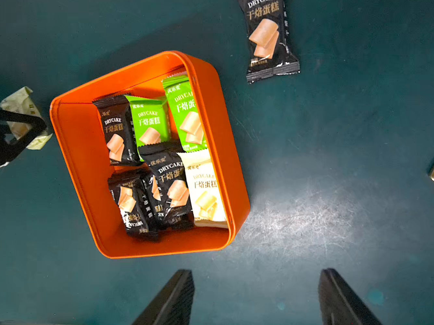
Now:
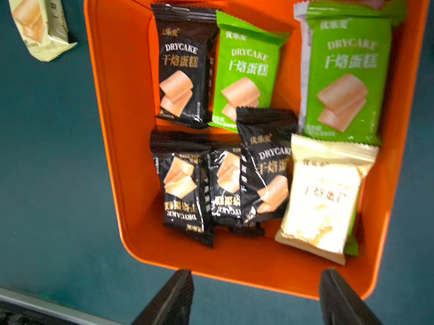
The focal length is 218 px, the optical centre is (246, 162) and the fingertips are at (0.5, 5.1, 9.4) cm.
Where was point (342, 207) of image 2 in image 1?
[215, 189]
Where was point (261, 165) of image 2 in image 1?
[161, 177]
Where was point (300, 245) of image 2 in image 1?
[207, 224]
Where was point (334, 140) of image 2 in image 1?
[197, 150]
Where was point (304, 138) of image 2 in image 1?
[183, 153]
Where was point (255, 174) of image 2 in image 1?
[162, 183]
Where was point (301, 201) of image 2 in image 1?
[194, 193]
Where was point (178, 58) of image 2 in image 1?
[112, 126]
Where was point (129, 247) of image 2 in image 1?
[104, 253]
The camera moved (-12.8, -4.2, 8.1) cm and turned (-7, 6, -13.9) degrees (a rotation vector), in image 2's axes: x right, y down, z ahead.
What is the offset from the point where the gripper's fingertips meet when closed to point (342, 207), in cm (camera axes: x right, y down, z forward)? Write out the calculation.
Match in image 1: (215, 189)
Lens distortion: small
Without the rotation = (215, 189) rotated by (7, -6, 13.9) degrees = (189, 152)
Shift in x = 189 - 342 = -153 px
Pixels from centre = 189 - 246 = -57 px
Depth = (focal length * move right - pixels from centre * move ahead) / shift = (218 * (-12.8) - (-57) * 8.1) / (-153) = (-2790.4 - (-461.7)) / (-153) = -2328.7 / (-153) = 15.2 cm
Right of the camera ≈ 6.6 cm
Down from the camera ≈ 2.9 cm
From the fingertips = (right, down, depth) - fingertips = (6.6, 2.9, 15.2) - (0.5, 5.1, 9.4) = (6.1, -2.2, 5.8) cm
Is that point where the fingertips would close? no
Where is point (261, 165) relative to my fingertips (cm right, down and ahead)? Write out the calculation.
Match in image 1: (161, 177)
Lens distortion: small
Without the rotation = (161, 177) rotated by (7, -6, 13.9) degrees = (135, 126)
Shift in x = 135 - 261 = -126 px
Pixels from centre = 135 - 246 = -111 px
Depth = (focal length * move right - pixels from centre * move ahead) / shift = (218 * (-12.8) - (-111) * 8.1) / (-126) = (-2790.4 - (-899.1)) / (-126) = -1891.3 / (-126) = 15.0 cm
Right of the camera = (x - centre x) * depth / focal length = (261 - 246) * 15.0 / 218 = 1.0 cm
Down from the camera = (y - centre y) * depth / focal length = (165 - 162) * 15.0 / 218 = 0.2 cm
From the fingertips = (right, down, depth) - fingertips = (1.0, 0.2, 15.0) - (0.5, 5.1, 9.4) = (0.5, -4.9, 5.6) cm
Is that point where the fingertips would close? no
